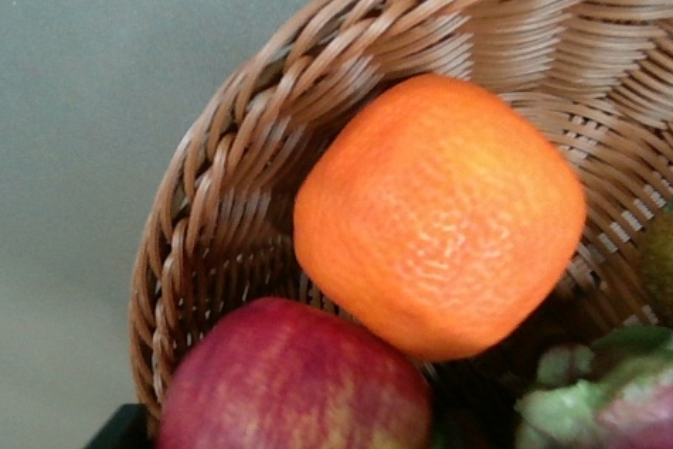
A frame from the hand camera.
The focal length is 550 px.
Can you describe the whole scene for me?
A woven brown basket sits on a plain grey surface and is only partly in view. Inside it are an orange fruit and a red apple with yellowish streaks. At the right side there is something with pale green and pink leafy parts, along with a bit of a dark greenish-brown item.
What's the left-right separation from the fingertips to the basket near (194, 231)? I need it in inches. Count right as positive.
-1.0
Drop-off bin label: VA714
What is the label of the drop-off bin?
The drop-off bin's label is VA714.
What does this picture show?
It shows a brown wicker basket holding an orange, a red apple and other produce at the edge of the view.
